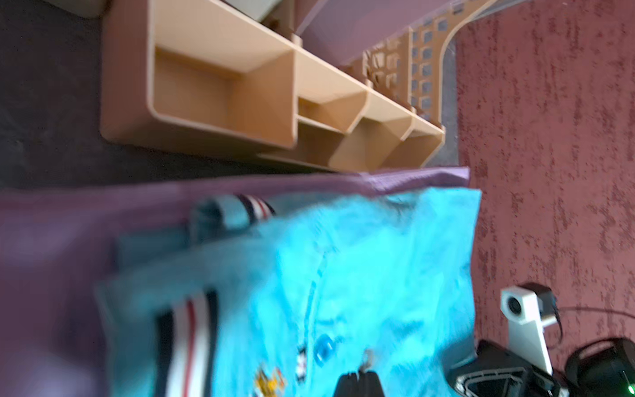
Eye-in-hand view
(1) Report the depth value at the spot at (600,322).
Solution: Looks like 21 in.
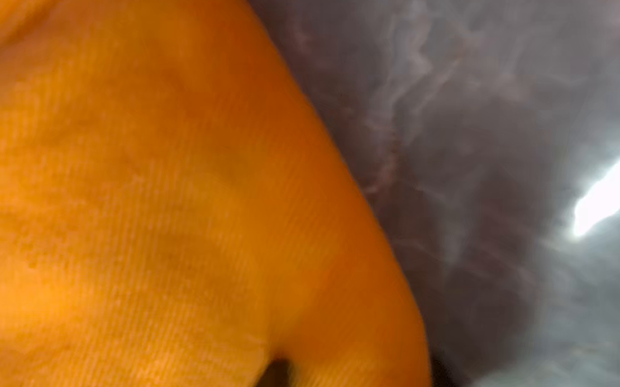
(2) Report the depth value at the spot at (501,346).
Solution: Looks like 3 in.
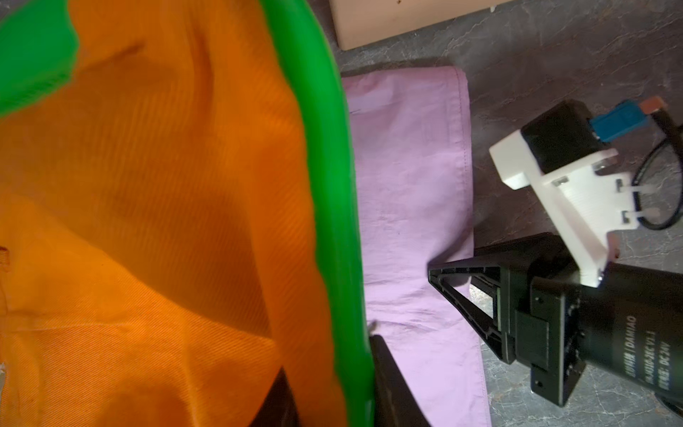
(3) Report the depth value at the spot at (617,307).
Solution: Looks like 5 in.
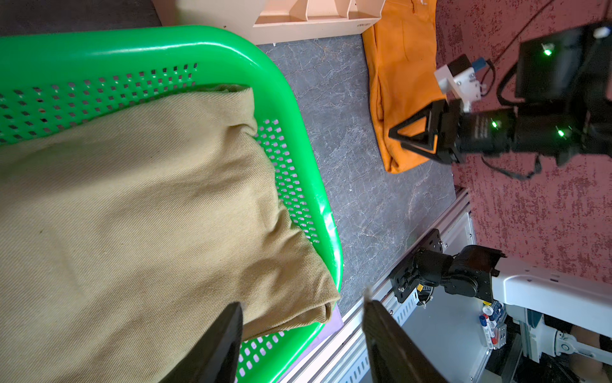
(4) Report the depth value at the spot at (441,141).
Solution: Looks like 12 in.
